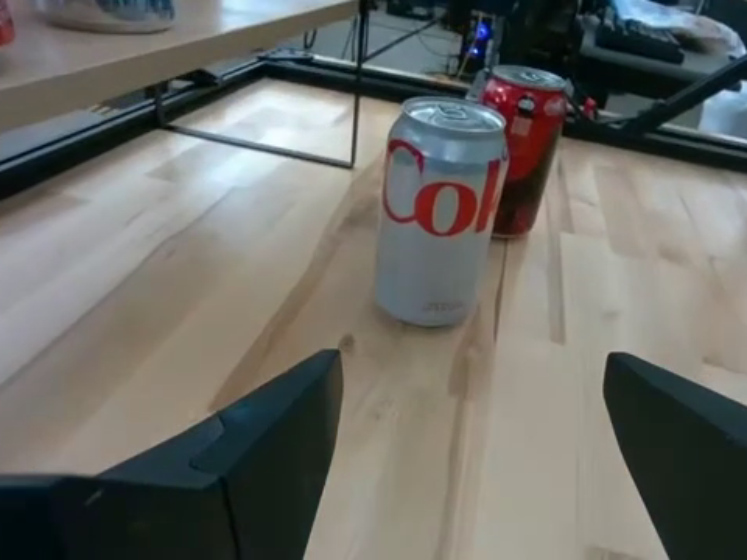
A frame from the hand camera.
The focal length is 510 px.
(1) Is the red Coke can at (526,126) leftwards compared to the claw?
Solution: No.
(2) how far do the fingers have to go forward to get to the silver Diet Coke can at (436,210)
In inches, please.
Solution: Approximately 6.3 inches.
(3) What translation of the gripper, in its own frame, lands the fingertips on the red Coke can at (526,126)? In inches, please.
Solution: 2.3 inches to the right, 1.5 inches up and 10.9 inches forward.
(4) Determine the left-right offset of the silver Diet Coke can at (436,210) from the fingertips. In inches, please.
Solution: 0.3 inches to the left.
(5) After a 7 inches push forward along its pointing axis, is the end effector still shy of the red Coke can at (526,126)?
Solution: Yes.
